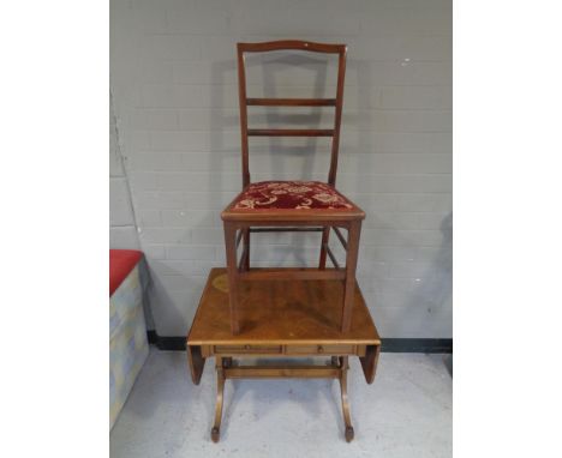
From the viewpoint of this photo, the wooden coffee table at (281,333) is 114.1 cm away.
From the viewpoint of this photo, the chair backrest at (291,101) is 125.4 cm away.
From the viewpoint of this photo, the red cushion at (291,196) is 111.1 cm away.
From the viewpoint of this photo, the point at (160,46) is 130.2 cm away.
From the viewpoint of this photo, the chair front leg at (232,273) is 105.3 cm away.
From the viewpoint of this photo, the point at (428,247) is 156.6 cm away.
